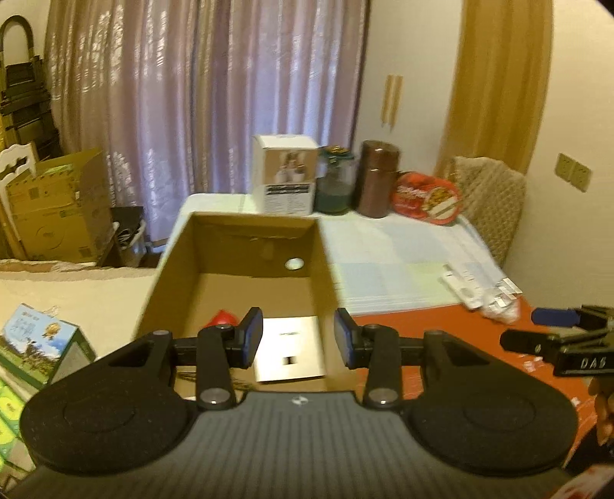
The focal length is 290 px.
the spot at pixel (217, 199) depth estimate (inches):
29.9
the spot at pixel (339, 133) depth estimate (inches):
61.3
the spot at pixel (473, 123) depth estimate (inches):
29.8
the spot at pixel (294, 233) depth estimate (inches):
18.6
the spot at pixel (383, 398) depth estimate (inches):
2.3
